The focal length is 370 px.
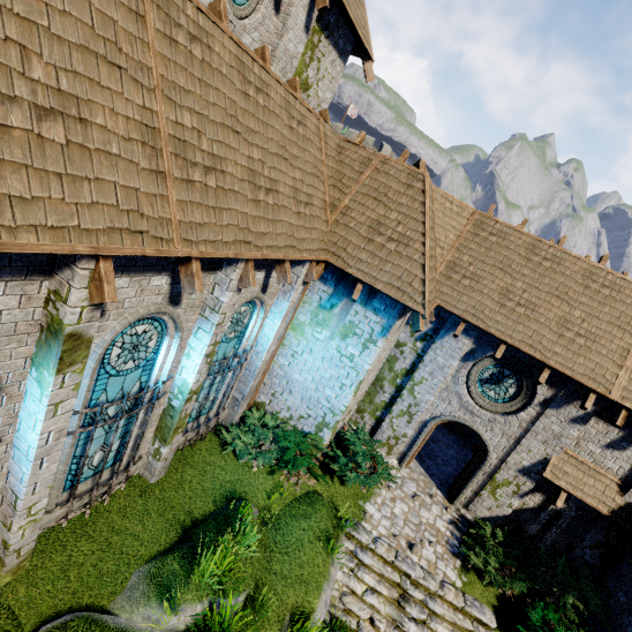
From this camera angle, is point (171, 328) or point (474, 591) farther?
point (474, 591)

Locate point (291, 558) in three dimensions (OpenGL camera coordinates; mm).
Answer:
(-574, -5583, -8429)

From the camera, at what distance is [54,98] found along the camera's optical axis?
3607 millimetres

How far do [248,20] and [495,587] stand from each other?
1619cm

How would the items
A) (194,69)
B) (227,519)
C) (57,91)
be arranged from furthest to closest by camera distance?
(227,519), (194,69), (57,91)

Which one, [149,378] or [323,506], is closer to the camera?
[149,378]

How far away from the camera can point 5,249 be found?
123 inches

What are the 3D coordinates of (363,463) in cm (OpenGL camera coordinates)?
(146, -452, -1131)

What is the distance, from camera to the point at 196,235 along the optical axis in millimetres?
5383

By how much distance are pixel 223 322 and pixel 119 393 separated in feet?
7.35

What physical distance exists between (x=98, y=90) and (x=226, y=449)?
900cm

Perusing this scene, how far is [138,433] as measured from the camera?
25.0 feet

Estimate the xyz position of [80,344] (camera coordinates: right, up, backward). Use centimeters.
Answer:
(-294, -36, -455)

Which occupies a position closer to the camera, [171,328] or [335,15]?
[171,328]

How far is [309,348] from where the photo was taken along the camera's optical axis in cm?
1111

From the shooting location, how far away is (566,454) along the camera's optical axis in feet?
37.5

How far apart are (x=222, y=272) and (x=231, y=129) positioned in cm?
247

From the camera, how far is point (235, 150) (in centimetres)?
642

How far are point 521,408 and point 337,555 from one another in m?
7.22

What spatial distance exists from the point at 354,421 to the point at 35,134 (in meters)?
12.8

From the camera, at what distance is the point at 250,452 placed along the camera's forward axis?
420 inches

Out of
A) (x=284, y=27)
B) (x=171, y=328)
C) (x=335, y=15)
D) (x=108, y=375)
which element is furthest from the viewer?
(x=335, y=15)

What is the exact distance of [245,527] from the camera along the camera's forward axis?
8037mm
